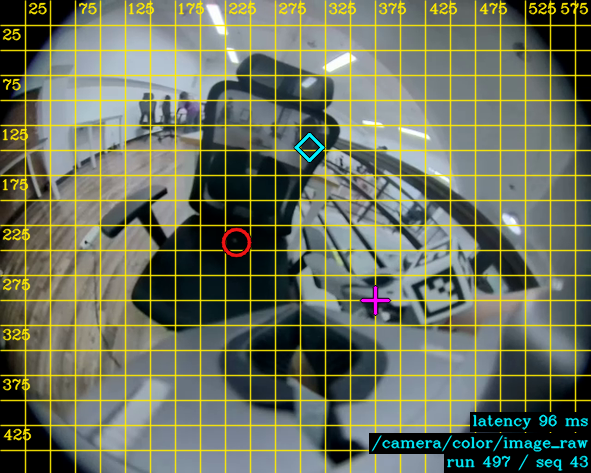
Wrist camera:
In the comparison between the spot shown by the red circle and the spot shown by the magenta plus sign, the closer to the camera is the spot shown by the magenta plus sign.
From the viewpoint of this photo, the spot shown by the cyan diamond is 475 millimeters away.
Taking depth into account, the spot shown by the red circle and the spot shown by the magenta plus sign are 514 millimeters apart.
